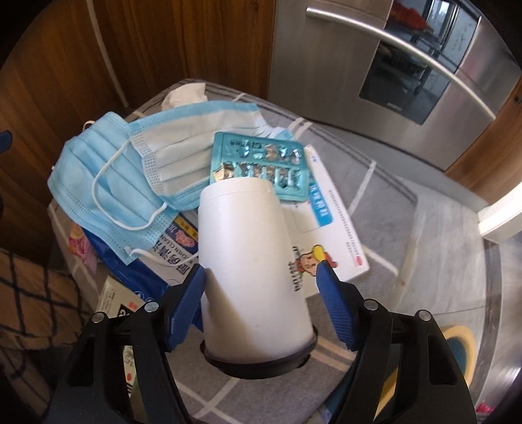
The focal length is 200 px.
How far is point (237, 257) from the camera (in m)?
0.121
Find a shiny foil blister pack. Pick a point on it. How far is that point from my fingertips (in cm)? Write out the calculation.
Where the fingertips would meet: pixel (263, 271), depth ≈ 12.9 cm
Shiny foil blister pack: pixel (274, 161), depth ≈ 19.5 cm
Ahead = object depth − fingertip depth = 19.5 − 12.9 = 6.6 cm
Right of the fingertips ≈ 1.2 cm
Down from the fingertips ≈ -9.1 cm
Straight-line distance = √(ahead² + right² + down²) = √(6.6² + 1.2² + (-9.1)²) = 11.3 cm
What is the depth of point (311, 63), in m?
0.318
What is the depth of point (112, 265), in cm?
12.5
